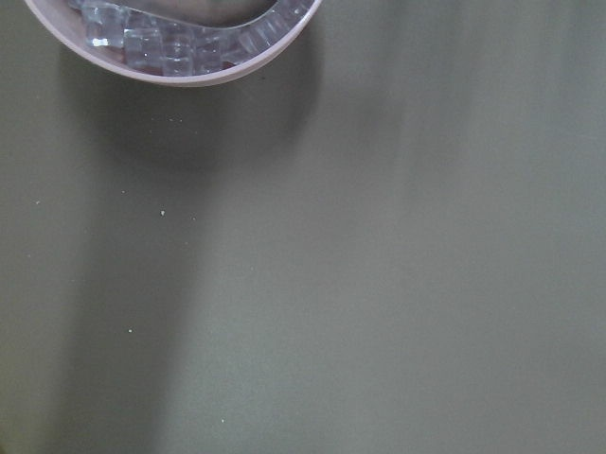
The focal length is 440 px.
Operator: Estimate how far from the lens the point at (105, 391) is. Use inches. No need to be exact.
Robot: 14
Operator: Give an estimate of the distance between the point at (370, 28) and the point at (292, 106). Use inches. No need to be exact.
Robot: 3
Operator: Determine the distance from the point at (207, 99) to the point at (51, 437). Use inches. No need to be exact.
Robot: 12
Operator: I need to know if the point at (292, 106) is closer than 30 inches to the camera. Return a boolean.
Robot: true
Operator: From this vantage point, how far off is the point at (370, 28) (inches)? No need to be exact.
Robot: 14
